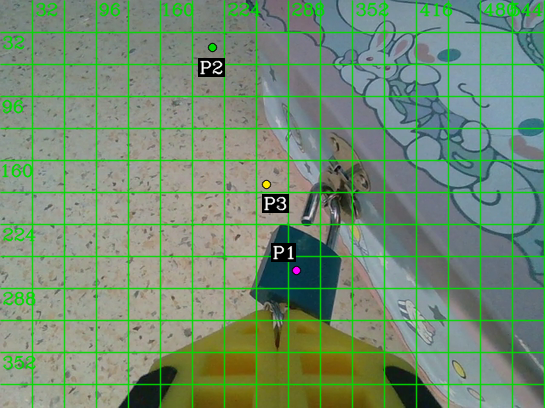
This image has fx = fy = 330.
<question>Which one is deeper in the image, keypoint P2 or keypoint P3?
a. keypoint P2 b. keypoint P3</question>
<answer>a.</answer>
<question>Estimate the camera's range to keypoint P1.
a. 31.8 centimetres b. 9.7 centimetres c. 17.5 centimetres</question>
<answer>b.</answer>
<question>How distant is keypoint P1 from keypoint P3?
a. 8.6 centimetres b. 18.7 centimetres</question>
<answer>a.</answer>
